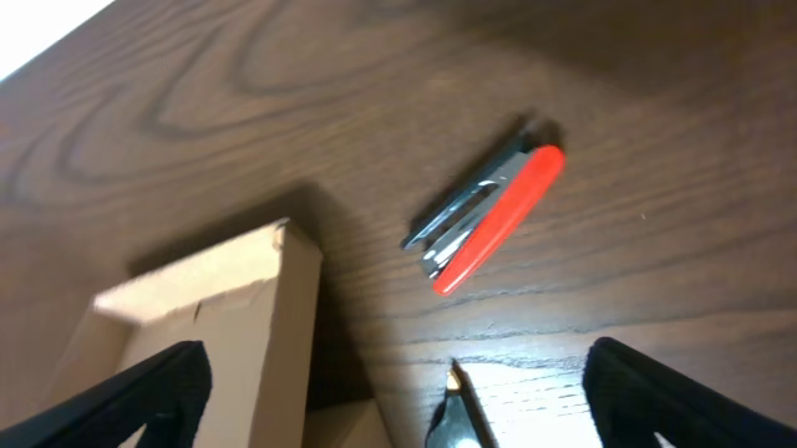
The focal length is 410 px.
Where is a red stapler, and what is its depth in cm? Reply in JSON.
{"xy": [507, 186], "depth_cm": 21.5}
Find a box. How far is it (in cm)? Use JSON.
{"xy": [228, 299], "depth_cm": 29.5}
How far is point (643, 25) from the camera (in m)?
0.206
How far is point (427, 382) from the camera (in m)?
0.263
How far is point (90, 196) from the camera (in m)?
0.352
